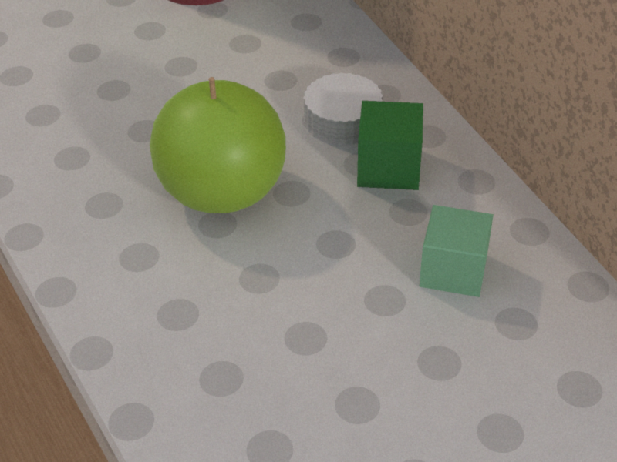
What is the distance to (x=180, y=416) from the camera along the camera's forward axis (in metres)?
0.41

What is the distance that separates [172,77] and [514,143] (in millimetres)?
187

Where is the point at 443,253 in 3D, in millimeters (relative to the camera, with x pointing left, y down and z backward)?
(-56, 9, -441)

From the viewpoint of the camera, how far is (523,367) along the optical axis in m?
0.43

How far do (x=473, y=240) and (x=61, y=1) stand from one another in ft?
1.02

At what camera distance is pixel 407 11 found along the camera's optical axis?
1.834 feet

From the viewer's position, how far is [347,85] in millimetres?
537

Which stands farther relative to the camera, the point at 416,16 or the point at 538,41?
the point at 416,16

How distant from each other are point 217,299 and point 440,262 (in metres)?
0.10

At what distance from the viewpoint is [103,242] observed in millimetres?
482

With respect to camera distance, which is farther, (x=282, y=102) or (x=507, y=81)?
(x=282, y=102)

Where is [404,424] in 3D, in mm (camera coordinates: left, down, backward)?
(-37, 75, -410)

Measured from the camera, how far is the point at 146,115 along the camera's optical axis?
0.55m

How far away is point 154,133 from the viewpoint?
0.47 m

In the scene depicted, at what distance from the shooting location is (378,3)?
1.931 feet

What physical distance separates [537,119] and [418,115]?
55 mm

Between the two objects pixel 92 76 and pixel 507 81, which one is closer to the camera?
pixel 507 81
